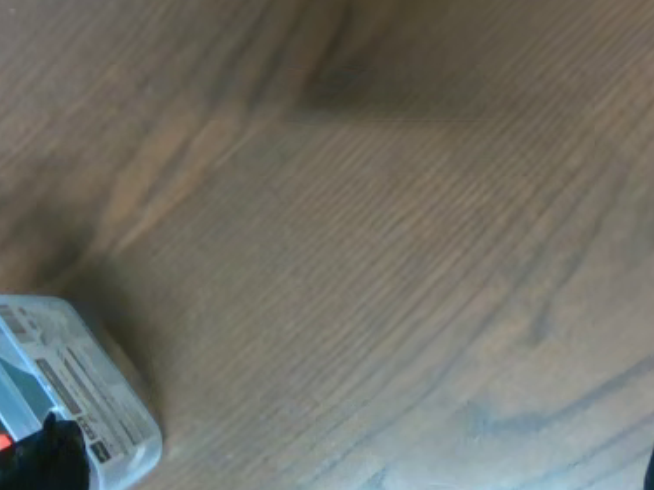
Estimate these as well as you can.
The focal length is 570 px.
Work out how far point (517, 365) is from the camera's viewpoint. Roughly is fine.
Roughly 275 mm
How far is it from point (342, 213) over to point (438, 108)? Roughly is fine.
Roughly 73 mm
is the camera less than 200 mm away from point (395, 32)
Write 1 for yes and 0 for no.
0
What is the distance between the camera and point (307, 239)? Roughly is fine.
Roughly 299 mm
